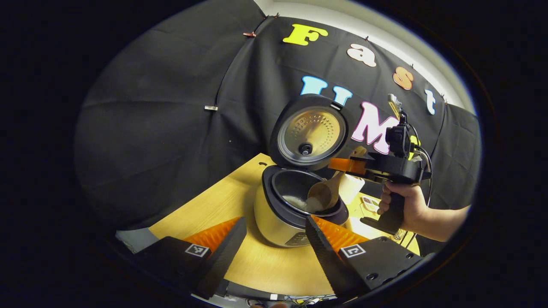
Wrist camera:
The depth of the surface at (254,54) is 687mm.
The range from the camera to the surface at (315,150) is 425mm.
Relative to the camera, the surface at (296,175) sits at a depth of 427mm.
The straight-line distance between the surface at (345,185) and the surface at (254,54) is 1077mm.
Relative to the camera, the surface at (324,219) sits at a depth of 260mm.
By my estimate, the surface at (345,185) is 559mm from the camera.
When the surface at (273,169) and the surface at (216,106) are compared by camera distance, the farther is the surface at (216,106).
